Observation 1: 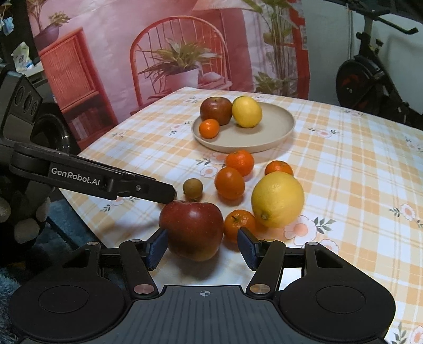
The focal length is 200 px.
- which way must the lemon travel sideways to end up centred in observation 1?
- Left.
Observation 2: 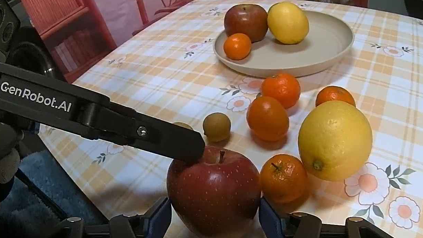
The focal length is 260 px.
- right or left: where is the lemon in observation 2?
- Right.
